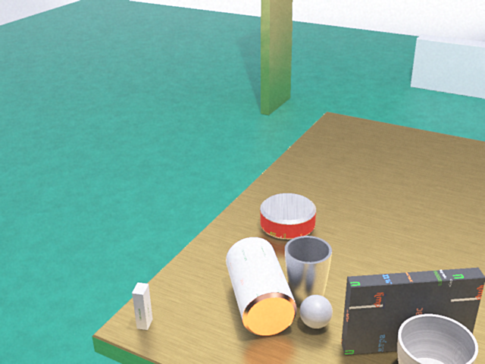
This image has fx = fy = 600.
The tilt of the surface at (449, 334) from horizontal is 83°.
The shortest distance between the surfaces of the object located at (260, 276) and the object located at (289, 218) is 7.7 cm.
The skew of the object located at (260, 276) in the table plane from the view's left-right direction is 79°.
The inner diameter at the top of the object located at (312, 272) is 5.3 cm.
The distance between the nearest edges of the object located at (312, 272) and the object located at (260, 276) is 0.5 cm.
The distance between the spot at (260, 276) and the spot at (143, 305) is 14.4 cm.
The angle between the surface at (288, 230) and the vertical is 0°.
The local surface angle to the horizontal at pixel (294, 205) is 0°.
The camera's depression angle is 30°.
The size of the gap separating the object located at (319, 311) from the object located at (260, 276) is 0.8 cm.
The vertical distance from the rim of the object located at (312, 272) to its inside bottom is 6.7 cm.
